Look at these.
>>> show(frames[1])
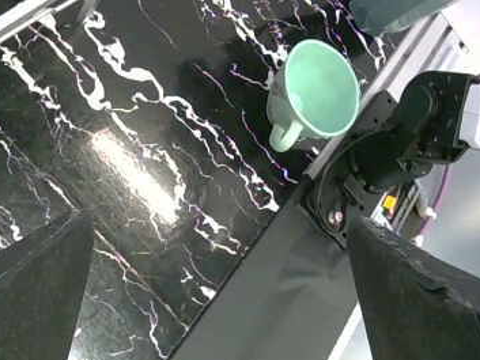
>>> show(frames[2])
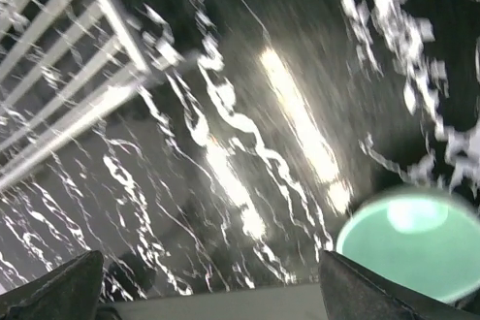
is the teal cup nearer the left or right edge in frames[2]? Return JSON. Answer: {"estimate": "right"}
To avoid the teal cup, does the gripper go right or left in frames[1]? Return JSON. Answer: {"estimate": "left"}
